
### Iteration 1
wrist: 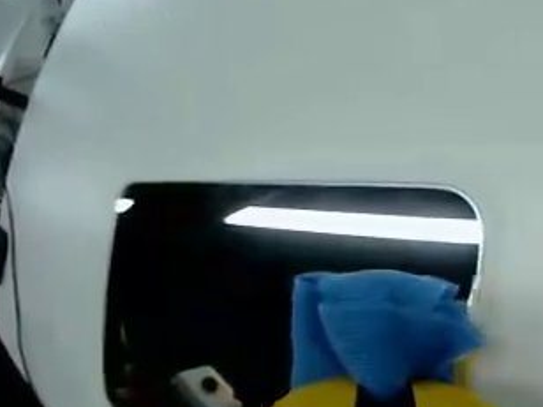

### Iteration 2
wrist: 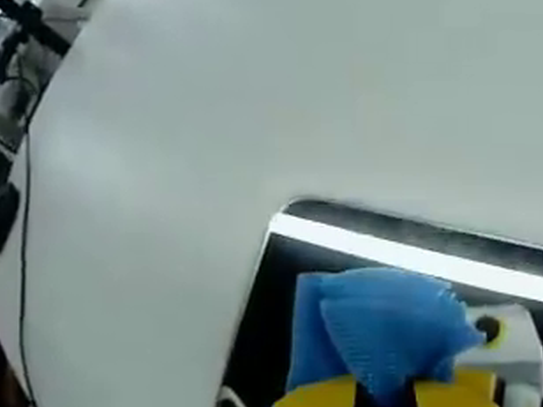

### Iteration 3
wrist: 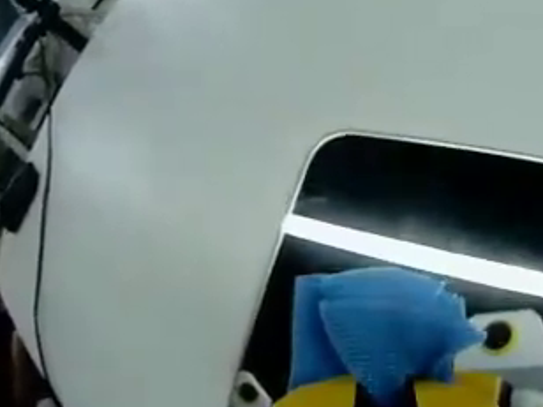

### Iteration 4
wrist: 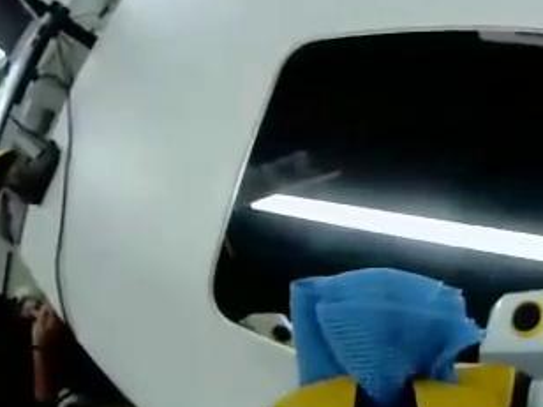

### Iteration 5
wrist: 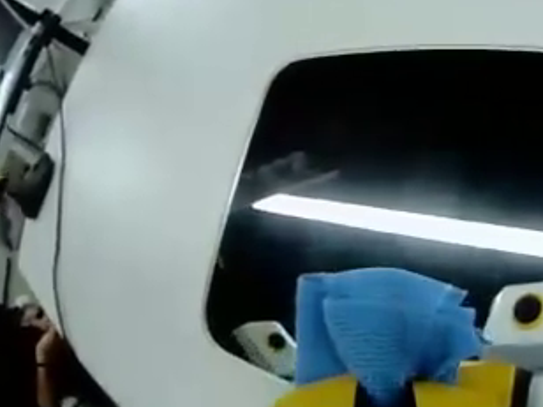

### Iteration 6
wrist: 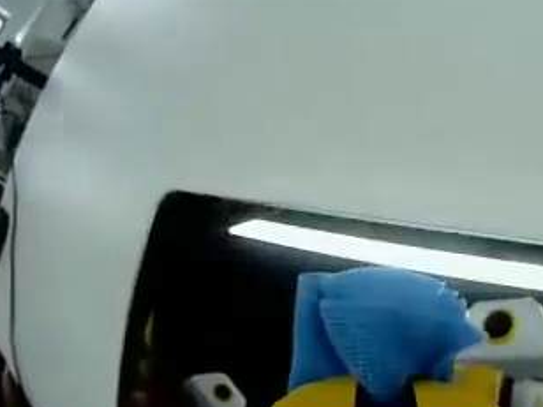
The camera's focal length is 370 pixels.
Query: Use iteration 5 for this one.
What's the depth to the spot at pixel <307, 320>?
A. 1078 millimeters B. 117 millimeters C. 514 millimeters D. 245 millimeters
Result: B
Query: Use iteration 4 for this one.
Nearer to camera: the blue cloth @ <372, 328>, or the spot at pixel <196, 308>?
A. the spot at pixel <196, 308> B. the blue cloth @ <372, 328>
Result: B
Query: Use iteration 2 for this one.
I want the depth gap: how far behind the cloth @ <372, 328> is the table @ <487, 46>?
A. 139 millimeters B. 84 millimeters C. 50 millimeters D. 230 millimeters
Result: C
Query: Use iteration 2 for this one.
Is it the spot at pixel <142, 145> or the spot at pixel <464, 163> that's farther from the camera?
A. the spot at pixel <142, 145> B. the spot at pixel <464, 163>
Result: A
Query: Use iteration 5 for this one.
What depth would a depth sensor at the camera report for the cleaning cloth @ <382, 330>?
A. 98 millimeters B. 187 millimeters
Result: A
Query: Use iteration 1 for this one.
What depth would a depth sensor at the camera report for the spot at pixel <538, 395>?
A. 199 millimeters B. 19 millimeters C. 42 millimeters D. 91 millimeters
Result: D
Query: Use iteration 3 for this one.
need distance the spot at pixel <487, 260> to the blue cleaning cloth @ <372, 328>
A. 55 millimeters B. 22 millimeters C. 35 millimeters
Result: A
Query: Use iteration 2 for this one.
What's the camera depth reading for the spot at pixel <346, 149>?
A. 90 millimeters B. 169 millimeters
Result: B
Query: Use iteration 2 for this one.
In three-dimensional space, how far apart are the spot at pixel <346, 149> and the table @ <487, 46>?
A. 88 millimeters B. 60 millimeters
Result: A
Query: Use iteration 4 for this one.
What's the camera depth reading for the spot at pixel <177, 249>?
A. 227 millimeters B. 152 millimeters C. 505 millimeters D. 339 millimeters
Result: A
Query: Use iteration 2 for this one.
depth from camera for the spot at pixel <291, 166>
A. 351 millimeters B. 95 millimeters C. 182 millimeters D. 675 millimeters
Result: C
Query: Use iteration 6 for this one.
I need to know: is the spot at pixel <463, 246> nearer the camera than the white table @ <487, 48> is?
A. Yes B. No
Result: A
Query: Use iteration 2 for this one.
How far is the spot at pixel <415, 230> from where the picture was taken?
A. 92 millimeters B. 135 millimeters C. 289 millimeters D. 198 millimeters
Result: B
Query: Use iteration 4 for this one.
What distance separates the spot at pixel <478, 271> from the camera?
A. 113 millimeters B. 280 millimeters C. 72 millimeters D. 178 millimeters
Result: A
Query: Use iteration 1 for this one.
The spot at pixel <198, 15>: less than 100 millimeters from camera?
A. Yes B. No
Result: B
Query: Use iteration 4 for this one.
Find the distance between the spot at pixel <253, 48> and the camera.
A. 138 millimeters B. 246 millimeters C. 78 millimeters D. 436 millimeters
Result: B
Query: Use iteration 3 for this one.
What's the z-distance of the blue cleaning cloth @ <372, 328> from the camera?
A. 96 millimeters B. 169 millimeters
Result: A
